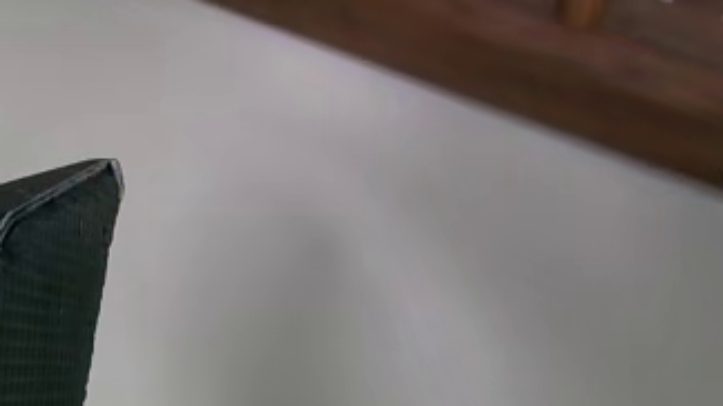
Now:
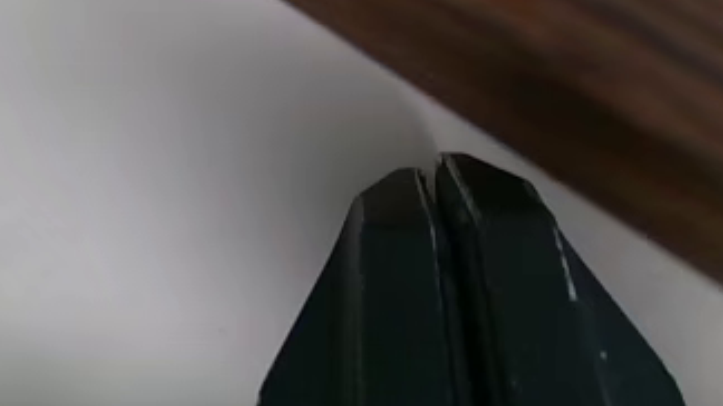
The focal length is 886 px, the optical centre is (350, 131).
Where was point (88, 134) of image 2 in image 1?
[335, 239]
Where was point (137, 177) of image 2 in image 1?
[371, 264]
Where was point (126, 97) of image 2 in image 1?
[357, 213]
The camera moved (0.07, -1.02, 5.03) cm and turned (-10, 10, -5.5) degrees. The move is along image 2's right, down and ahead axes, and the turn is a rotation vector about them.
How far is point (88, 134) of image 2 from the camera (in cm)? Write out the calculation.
Match in image 1: (335, 239)
Lens distortion: small
With the camera's turn undone = (335, 239) rotated by (10, -10, 5.5) degrees = (176, 75)
Disparity in x = 176 - 88 = 88 px
Pixels from centre = 176 - 350 = -174 px
Depth = (focal length * move right - pixels from centre * move ahead) / disparity = (886 * 0.07 - (-174) * 5.03) / 88 = (62.02 - (-875.22)) / 88 = 937.24 / 88 = 10.7 cm
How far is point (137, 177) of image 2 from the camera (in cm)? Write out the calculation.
Match in image 1: (371, 264)
Lens distortion: small
With the camera's turn undone = (371, 264) rotated by (10, -10, 5.5) degrees = (210, 103)
Disparity in y = 103 - 177 = -74 px
Pixels from centre = 103 - 131 = -28 px
Depth = (focal length * move down - pixels from centre * move ahead) / disparity = (886 * (-1.02) - (-28) * 5.03) / (-74) = (-903.72 - (-140.84)) / (-74) = -762.88 / (-74) = 10.3 cm
